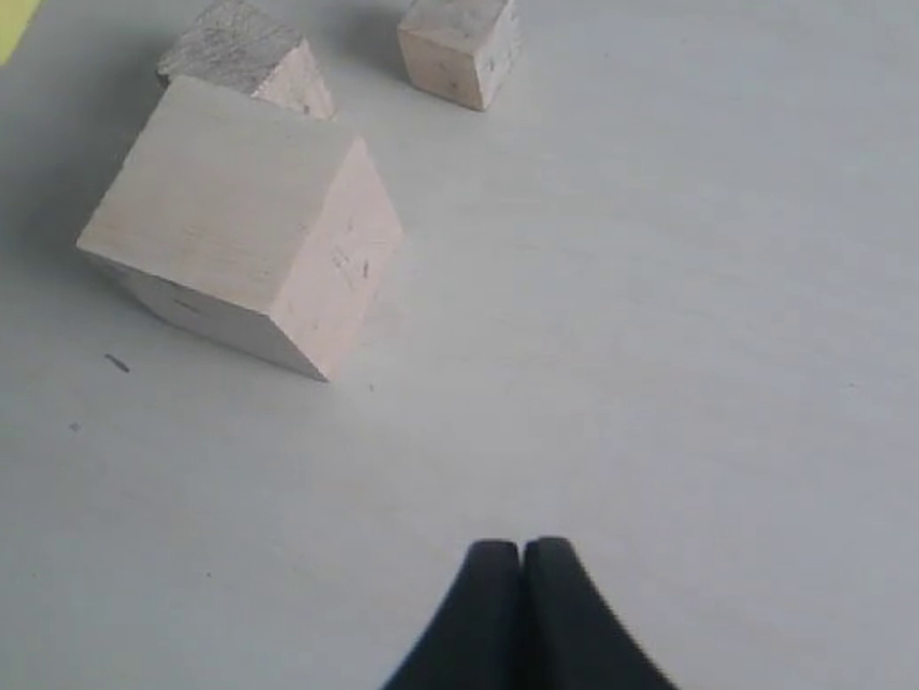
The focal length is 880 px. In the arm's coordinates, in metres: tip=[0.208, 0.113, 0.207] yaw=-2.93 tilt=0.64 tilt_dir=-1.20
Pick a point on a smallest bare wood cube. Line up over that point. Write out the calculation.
Smallest bare wood cube: at (460, 36)
Going straight down, the gripper lands at: (572, 612)
Offset right in the image ≈ -0.047 m
Offset up in the image ≈ 0.242 m
Image right, in the arm's axes = (cos(yaw), sin(yaw)) = (cos(-2.93), sin(-2.93)) = (-0.978, -0.210)
Image up, in the arm's axes = (-sin(yaw), cos(yaw)) = (0.210, -0.978)
Move = offset right · image right + offset up · image up = -0.047 · (-0.978, -0.210) + 0.242 · (0.210, -0.978) = (0.097, -0.227) m
Target = tip + move = (0.208, 0.113) + (0.097, -0.227) = (0.305, -0.114) m
Length of the move = √(0.097² + (-0.227)²) = 0.247 m
Already lined up (within 0.02 m)? 0.247 ≥ 0.02, so no
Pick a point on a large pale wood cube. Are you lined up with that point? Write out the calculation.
Large pale wood cube: at (245, 220)
Going straight down, the gripper lands at: (572, 612)
Offset right in the image ≈ -0.114 m
Offset up in the image ≈ 0.134 m
Image right, in the arm's axes = (cos(yaw), sin(yaw)) = (cos(-2.93), sin(-2.93)) = (-0.978, -0.210)
Image up, in the arm's axes = (-sin(yaw), cos(yaw)) = (0.210, -0.978)
Move = offset right · image right + offset up · image up = -0.114 · (-0.978, -0.210) + 0.134 · (0.210, -0.978) = (0.140, -0.107) m
Target = tip + move = (0.208, 0.113) + (0.140, -0.107) = (0.348, 0.006) m
Length of the move = √(0.140² + (-0.107)²) = 0.176 m
Lined up (within 0.02 m)? 0.176 ≥ 0.02, so no
